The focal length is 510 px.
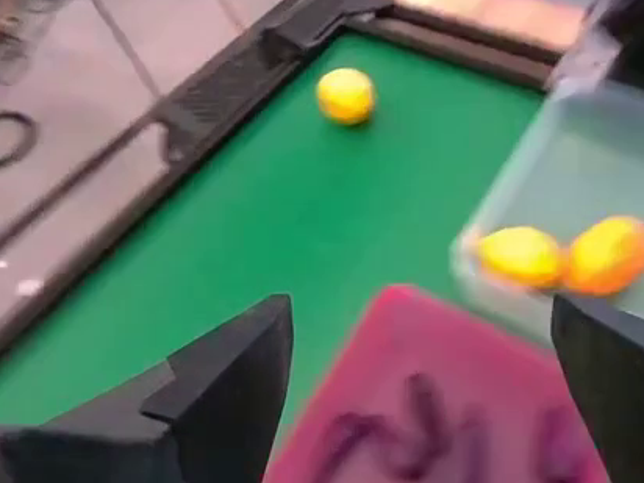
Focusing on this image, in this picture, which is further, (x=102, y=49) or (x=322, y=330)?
(x=102, y=49)

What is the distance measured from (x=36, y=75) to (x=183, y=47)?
61.0 centimetres

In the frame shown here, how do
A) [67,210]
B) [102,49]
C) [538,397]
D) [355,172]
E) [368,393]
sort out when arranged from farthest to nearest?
1. [102,49]
2. [67,210]
3. [355,172]
4. [368,393]
5. [538,397]

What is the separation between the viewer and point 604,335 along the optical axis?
8.2cm

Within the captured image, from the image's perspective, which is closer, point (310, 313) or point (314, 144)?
point (310, 313)

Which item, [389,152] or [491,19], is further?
[491,19]

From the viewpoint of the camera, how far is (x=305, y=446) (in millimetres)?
358

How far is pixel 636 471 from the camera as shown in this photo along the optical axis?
0.07m

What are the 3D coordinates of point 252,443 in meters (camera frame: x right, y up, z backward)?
(-0.012, -0.034, -0.088)

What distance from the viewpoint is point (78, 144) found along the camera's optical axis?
1.93 meters

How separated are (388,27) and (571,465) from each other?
554 millimetres

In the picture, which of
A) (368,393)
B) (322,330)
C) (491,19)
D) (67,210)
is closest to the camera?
(368,393)

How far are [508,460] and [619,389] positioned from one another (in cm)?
32.6

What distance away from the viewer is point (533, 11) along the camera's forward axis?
0.66 metres

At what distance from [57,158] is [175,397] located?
207.9 centimetres

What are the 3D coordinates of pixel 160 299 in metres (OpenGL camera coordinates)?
(-0.148, -0.053, -0.487)

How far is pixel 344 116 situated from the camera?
563mm

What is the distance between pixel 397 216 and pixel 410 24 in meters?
0.32

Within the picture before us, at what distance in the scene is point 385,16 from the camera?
68.0 cm

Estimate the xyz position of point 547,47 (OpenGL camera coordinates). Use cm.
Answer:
(27.7, 23.8, -59.1)

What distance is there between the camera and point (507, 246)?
16.16 inches

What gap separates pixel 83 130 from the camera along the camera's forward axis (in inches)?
77.74

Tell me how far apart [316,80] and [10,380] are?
44.9 cm
